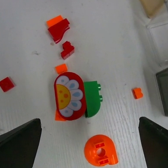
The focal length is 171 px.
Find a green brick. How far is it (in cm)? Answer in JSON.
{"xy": [93, 99], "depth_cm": 22.5}
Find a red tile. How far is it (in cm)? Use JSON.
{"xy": [6, 84], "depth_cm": 23.9}
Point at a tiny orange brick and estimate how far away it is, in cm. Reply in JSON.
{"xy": [137, 93], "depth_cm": 26.4}
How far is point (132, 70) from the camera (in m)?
0.27
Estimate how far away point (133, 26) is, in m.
0.27
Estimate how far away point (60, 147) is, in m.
0.25
